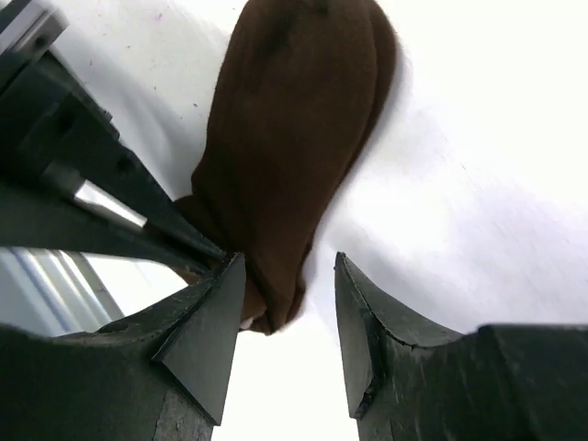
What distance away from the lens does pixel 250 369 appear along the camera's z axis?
24.2 centimetres

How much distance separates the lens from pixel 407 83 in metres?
0.154

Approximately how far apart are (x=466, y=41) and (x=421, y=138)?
40 mm

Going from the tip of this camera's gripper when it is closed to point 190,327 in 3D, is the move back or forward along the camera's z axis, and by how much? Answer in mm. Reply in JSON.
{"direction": "back", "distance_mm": 68}

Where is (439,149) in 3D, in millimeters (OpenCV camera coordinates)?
(60, -30, 156)

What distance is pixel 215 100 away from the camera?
0.628ft

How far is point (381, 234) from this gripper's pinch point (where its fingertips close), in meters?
0.054

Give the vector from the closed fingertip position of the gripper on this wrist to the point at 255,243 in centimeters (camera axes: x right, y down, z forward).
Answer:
(-2.0, -0.5, 5.0)

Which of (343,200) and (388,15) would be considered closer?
(388,15)

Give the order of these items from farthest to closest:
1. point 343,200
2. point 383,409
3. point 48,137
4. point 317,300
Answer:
point 317,300 > point 343,200 > point 48,137 > point 383,409

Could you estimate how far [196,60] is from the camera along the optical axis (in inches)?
7.72

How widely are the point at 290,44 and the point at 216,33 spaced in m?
0.046

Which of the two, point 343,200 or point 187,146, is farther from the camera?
point 187,146

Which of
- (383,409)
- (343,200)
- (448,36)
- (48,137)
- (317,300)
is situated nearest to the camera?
(383,409)

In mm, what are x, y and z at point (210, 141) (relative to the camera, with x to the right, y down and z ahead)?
(-50, -43, 200)

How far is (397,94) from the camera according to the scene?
15.7 centimetres

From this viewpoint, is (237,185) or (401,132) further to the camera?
(237,185)

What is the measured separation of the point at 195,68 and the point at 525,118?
0.163m

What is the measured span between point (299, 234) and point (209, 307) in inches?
3.84

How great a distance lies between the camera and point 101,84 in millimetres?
230

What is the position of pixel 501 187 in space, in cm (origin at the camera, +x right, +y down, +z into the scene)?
(8.3, -1.3, 14.9)

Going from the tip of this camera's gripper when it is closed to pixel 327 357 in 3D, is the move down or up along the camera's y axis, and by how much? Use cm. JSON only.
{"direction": "down", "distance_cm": 6.3}

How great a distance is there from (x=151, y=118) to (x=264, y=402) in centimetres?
20.0

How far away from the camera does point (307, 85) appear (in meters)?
0.170

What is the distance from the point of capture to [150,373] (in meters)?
0.060

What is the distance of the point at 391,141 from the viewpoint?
0.163 m

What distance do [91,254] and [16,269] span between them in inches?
10.58
